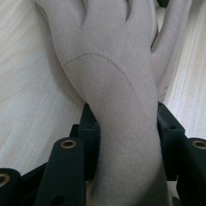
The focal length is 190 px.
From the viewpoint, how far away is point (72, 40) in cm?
9.6

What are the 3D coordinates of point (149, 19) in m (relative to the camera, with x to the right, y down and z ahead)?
(0.027, -0.049, 0.107)

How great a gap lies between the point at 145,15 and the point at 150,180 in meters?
0.086

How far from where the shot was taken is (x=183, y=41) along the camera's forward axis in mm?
150

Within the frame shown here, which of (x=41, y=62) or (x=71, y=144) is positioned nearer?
(x=71, y=144)

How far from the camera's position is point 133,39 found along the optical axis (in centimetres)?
9.4

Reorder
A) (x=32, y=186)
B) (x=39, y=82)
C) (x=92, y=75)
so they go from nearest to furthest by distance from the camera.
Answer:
(x=32, y=186), (x=92, y=75), (x=39, y=82)

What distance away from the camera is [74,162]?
0.201 feet

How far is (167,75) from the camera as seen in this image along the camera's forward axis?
126 millimetres

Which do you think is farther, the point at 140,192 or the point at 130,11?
the point at 130,11

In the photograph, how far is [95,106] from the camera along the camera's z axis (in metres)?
0.086

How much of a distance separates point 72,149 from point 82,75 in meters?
0.038

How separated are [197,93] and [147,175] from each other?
89 mm

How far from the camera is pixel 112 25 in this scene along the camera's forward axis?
0.313 ft

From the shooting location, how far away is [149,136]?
0.251ft

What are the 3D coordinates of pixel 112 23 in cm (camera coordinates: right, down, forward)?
(0.5, -4.1, 9.6)

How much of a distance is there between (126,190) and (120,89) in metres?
0.041
